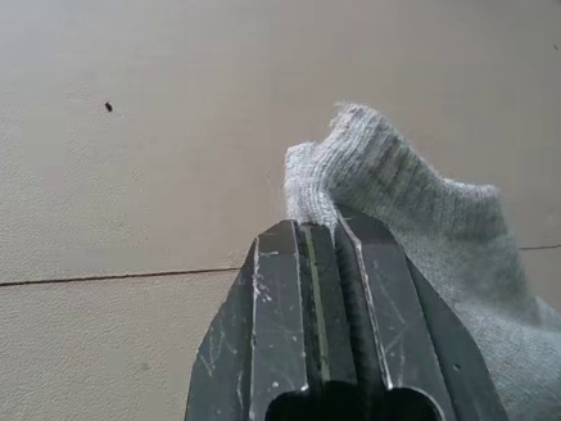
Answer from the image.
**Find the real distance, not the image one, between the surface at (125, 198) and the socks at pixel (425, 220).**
7.1 centimetres

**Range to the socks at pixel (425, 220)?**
11.9 centimetres

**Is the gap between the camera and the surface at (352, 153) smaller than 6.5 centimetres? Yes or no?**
no

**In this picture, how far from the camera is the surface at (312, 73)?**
18.0 centimetres

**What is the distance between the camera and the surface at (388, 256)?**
7.4 centimetres

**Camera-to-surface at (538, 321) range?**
12.6 centimetres

